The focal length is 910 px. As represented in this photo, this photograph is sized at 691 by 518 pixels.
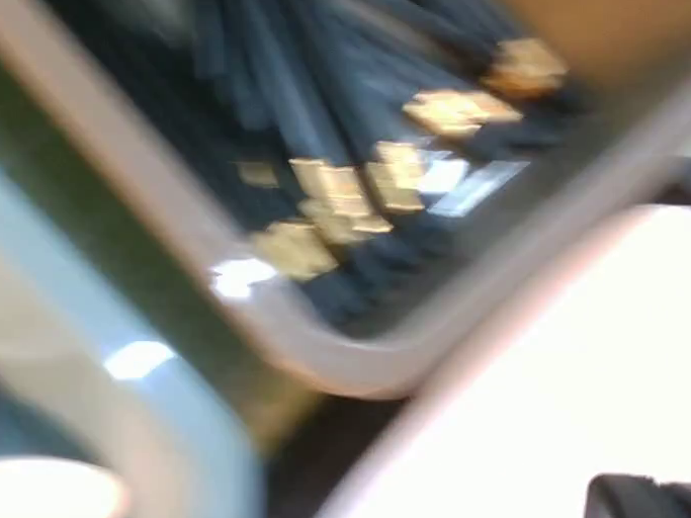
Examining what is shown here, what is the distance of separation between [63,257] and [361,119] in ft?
0.50

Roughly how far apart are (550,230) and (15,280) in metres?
0.14

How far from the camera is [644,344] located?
345 millimetres

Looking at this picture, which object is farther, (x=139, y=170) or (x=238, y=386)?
(x=238, y=386)

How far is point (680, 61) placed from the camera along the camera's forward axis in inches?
12.63

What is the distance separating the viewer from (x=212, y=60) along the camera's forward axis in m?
0.34

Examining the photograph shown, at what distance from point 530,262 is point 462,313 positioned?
25 millimetres

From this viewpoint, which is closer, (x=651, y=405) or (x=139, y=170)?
(x=139, y=170)

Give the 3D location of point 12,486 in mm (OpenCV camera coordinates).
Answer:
(-93, 63, 251)

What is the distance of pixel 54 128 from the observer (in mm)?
325

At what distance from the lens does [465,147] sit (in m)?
0.35

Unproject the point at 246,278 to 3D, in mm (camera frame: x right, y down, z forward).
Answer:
(-25, 5, 230)

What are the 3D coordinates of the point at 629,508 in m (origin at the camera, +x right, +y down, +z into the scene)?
(0.028, 0.025, 0.092)

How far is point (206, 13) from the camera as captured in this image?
1.122 ft

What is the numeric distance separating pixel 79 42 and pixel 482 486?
8.31 inches

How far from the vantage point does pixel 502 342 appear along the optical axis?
1.078 feet

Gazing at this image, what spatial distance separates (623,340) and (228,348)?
14.7 centimetres

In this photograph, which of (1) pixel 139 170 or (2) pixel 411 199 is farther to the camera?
(2) pixel 411 199

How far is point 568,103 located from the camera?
0.36 m

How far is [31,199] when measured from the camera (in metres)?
0.32

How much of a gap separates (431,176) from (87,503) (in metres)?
0.17
